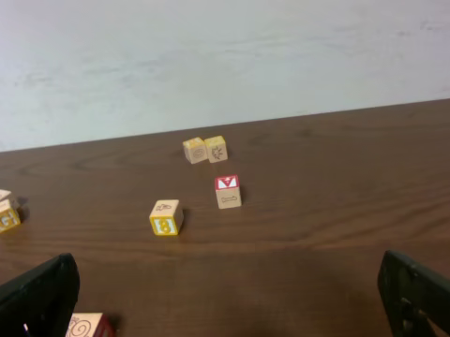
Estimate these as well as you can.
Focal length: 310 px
Operator: In the direction the gripper is pointing, how far off is the block at pixel (167,212)?
Robot: 22.7 cm.
Operator: Which direction, left or right, aligns the end effector with the block at pixel (167,212)?
Robot: Left.
